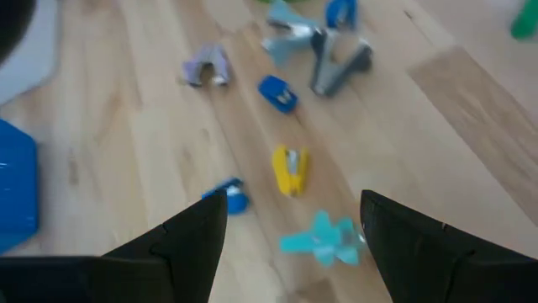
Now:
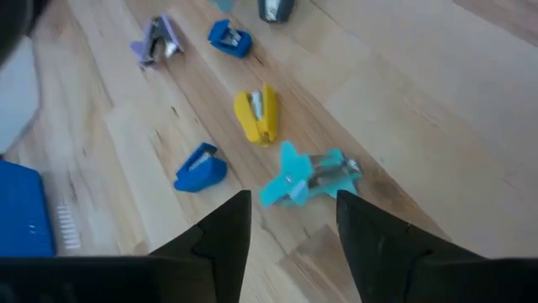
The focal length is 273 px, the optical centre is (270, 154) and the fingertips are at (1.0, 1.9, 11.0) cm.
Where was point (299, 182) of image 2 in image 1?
[326, 247]
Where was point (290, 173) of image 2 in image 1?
[319, 238]
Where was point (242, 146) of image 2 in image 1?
[265, 188]
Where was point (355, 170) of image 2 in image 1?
[361, 242]
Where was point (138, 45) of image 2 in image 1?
[188, 66]
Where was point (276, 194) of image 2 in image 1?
[298, 247]
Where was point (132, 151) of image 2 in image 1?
[152, 155]
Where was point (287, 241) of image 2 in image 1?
[291, 283]
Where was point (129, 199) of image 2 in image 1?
[139, 200]
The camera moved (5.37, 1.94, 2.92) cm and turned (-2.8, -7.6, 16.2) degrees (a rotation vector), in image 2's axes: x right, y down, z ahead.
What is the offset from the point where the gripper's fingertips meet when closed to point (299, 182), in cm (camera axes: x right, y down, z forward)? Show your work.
In image 1: (326, 247)
Lens distortion: small
With the camera's turn undone = (326, 247) rotated by (2.8, 7.6, -16.2) degrees = (386, 211)
Parallax in x = 386 − 299 = 87 px
Pixels from centre = 386 − 270 = 116 px
Depth = (focal length × move right − pixels from centre × move ahead) ÷ parallax = (273 × 5.37 − 116 × 2.92) ÷ 87 = (1466.01 − 338.72) ÷ 87 = 1127.29 ÷ 87 = 13.0 cm
Right of the camera = (x − centre x) × depth ÷ focal length = (299 − 270) × 13.0 ÷ 273 = 1.4 cm
Down from the camera = (y − centre y) × depth ÷ focal length = (182 − 154) × 13.0 ÷ 273 = 1.3 cm
From the fingertips = (right, down, depth) − fingertips = (1.4, 1.3, 13.0) − (1.0, 1.9, 11.0) = (0.4, -0.6, 2.0) cm
Would closing now pinch that exact spot? no
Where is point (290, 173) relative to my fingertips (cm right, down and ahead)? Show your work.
In image 1: (319, 238)
Lens distortion: small
With the camera's turn undone = (319, 238) rotated by (2.8, 7.6, -16.2) degrees = (377, 204)
Parallax in x = 377 − 290 = 87 px
Pixels from centre = 377 − 270 = 107 px
Depth = (focal length × move right − pixels from centre × move ahead) ÷ parallax = (273 × 5.37 − 107 × 2.92) ÷ 87 = (1466.01 − 312.44) ÷ 87 = 1153.57 ÷ 87 = 13.3 cm
Right of the camera = (x − centre x) × depth ÷ focal length = (290 − 270) × 13.3 ÷ 273 = 1.0 cm
Down from the camera = (y − centre y) × depth ÷ focal length = (173 − 154) × 13.3 ÷ 273 = 0.9 cm
From the fingertips = (right, down, depth) − fingertips = (1.0, 0.9, 13.3) − (1.0, 1.9, 11.0) = (0.0, -1.0, 2.3) cm
Would closing now pinch that exact spot? no
